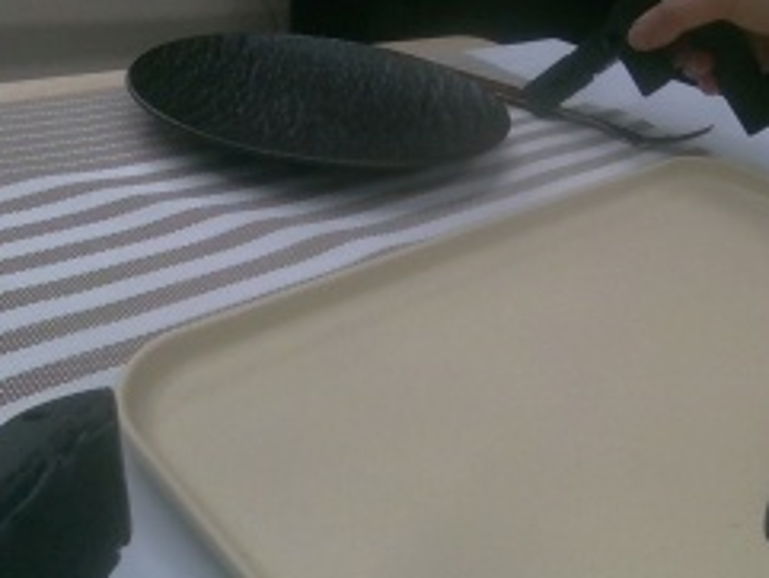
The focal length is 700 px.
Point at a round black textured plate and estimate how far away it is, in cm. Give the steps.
Pixel: (314, 100)
Edges: (129, 73), (508, 127)
Span in pixels = √((508 - 129)² + (127 - 73)²) = 383 px
Physical span ≈ 20.4 cm
Depth = focal length · physical span / span in pixels = 700 · 20.4 / 383 = 37.3 cm
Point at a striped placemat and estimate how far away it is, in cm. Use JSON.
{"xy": [78, 231], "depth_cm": 27.7}
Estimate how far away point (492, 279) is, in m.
0.28
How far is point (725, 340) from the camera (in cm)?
27.1
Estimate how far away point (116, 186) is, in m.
0.31
